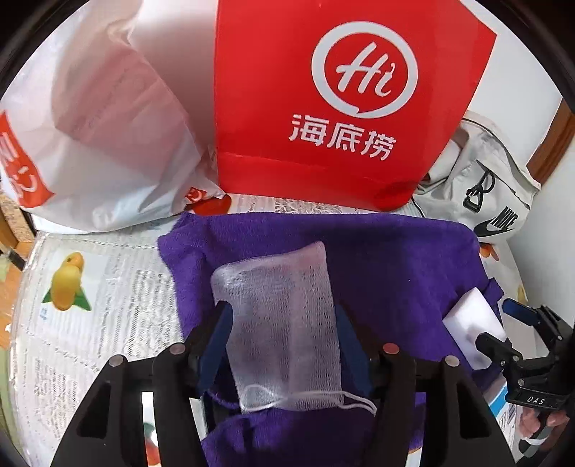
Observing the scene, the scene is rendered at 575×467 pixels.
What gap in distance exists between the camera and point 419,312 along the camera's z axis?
0.188 m

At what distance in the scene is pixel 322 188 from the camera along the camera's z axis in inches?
8.69

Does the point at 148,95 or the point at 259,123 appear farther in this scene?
the point at 259,123

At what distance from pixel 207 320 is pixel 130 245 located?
14.6 centimetres

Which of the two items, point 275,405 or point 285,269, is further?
point 285,269

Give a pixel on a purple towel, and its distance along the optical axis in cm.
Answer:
(388,266), 21.0 cm

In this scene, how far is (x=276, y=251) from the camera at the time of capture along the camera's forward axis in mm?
181

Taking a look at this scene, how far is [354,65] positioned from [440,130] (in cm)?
10.5

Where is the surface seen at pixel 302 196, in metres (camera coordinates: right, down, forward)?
(0.020, -0.057, 0.234)

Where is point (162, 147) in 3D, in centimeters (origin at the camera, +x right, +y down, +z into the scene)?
(-9.9, -8.4, 14.7)

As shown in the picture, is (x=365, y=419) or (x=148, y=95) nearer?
(x=148, y=95)

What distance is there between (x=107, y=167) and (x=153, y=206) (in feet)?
0.205

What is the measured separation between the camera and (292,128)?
16.4 cm

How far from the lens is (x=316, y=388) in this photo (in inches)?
5.20

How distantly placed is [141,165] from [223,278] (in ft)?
0.364

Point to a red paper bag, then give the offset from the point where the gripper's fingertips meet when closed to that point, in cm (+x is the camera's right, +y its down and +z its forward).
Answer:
[345, 101], offset (4.8, -15.0, 0.8)

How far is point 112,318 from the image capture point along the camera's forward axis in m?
0.139

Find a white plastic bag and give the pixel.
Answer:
(90, 137)

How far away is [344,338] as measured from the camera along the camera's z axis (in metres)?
0.095

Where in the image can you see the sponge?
(471, 320)

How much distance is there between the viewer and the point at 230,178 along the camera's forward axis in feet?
0.709

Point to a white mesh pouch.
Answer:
[284,323]
